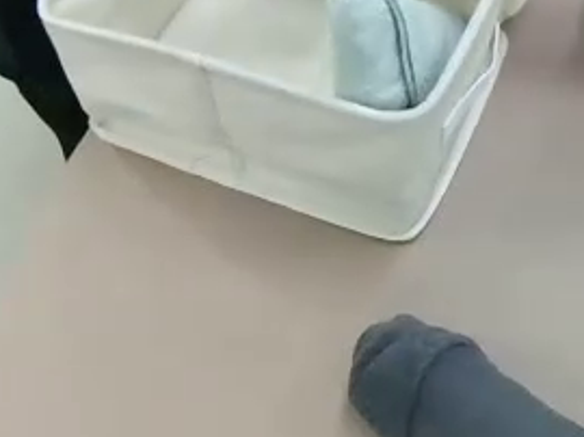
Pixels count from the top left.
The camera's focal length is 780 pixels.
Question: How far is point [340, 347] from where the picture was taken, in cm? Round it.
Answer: 51 cm

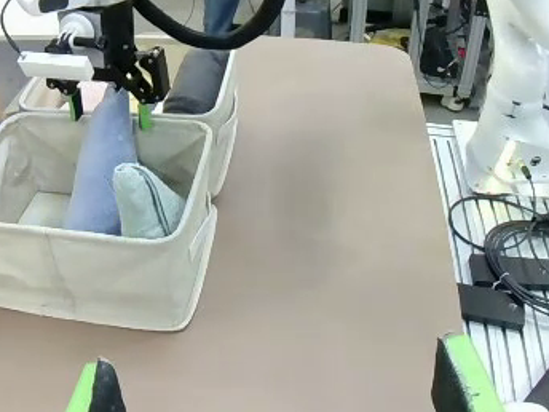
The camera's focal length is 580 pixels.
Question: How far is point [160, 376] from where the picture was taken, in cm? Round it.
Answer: 59 cm

